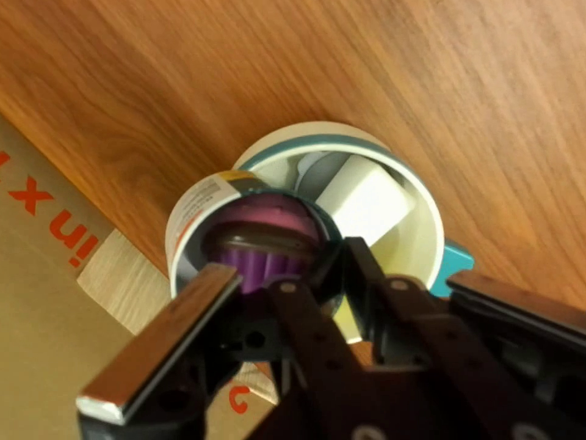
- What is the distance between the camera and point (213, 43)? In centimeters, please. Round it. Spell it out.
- twenty-five centimetres
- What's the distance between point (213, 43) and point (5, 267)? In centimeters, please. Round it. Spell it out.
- eighteen centimetres
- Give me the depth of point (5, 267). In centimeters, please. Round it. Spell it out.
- twenty-five centimetres
